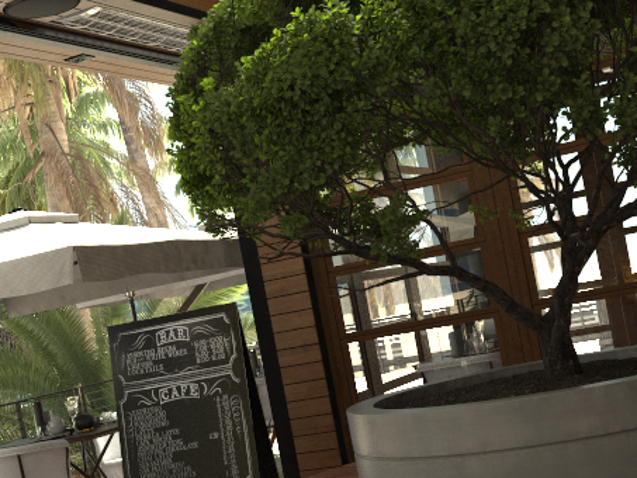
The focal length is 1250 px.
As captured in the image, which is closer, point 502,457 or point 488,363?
point 502,457

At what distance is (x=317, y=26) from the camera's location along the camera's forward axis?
12.3 ft

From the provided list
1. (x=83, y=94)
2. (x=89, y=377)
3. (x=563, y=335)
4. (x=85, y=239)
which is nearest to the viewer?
(x=563, y=335)

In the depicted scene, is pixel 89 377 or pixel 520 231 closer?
pixel 520 231

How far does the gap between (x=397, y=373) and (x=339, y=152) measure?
4.60 m

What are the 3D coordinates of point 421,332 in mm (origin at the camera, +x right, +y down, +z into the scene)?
(660, 606, 8075)

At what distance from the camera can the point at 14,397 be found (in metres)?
14.1

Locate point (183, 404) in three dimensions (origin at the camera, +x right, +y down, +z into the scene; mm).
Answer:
(-754, 922, 6890)

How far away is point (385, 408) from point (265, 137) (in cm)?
165

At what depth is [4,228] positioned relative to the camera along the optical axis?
26.9 ft

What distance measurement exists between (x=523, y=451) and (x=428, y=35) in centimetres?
143

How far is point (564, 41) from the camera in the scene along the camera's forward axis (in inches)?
140

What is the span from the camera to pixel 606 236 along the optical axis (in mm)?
7609

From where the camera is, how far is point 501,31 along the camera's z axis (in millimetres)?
3494

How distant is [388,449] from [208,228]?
1.19 meters

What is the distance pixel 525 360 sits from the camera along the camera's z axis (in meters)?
7.81

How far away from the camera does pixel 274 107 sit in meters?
3.77

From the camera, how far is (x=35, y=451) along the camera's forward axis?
24.8 ft

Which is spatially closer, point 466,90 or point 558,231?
point 466,90

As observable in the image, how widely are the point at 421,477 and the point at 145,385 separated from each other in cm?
295

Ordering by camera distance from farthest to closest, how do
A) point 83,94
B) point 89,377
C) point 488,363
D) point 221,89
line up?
1. point 83,94
2. point 89,377
3. point 488,363
4. point 221,89

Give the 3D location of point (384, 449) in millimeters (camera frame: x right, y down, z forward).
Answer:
(238, 758, 4473)

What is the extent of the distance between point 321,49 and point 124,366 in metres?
3.73
